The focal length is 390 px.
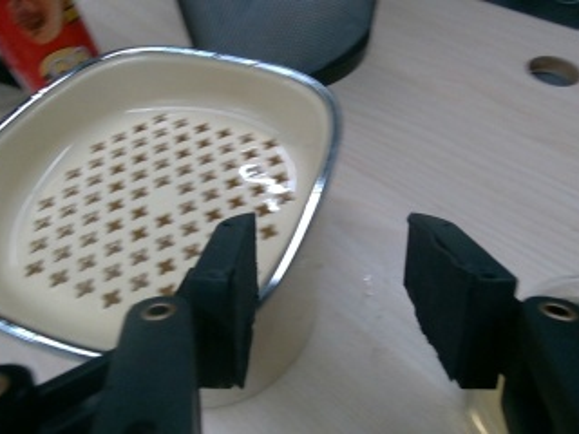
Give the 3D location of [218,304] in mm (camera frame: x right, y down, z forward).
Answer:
(-13, 16, 72)

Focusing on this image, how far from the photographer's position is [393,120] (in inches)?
13.56

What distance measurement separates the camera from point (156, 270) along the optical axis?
0.514 ft

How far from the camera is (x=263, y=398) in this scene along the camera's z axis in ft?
0.720

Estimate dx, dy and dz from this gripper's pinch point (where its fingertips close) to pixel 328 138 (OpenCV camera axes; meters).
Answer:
(0.004, -0.037, 0.043)

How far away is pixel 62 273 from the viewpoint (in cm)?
16.3

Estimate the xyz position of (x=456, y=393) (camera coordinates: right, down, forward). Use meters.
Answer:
(0.092, 0.097, 0.214)

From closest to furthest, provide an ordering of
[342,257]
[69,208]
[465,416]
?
[69,208], [465,416], [342,257]

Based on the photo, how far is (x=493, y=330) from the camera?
0.072 m

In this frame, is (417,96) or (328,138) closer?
(328,138)

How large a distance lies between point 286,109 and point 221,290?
0.127 metres

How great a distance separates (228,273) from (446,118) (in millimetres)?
322

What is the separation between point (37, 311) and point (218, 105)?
121 mm

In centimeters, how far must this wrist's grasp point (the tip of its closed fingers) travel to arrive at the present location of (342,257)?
15.9

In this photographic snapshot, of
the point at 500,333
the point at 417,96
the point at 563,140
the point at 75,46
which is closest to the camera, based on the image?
the point at 500,333

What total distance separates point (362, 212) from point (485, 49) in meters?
0.249

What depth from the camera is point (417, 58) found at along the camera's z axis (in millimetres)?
395

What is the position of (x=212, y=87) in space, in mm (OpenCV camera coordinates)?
(-38, -64, 196)

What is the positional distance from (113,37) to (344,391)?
1.487 feet

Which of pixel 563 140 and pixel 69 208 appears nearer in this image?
pixel 69 208

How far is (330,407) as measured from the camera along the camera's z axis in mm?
214

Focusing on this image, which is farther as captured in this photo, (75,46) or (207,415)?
(75,46)

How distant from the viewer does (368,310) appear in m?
0.245

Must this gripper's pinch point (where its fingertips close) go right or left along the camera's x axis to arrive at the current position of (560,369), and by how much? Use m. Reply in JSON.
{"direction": "right", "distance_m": 0.026}

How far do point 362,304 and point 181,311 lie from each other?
0.642ft

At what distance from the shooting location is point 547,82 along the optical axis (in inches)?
14.42

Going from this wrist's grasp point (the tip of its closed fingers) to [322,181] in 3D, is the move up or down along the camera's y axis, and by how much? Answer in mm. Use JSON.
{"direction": "up", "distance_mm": 19}
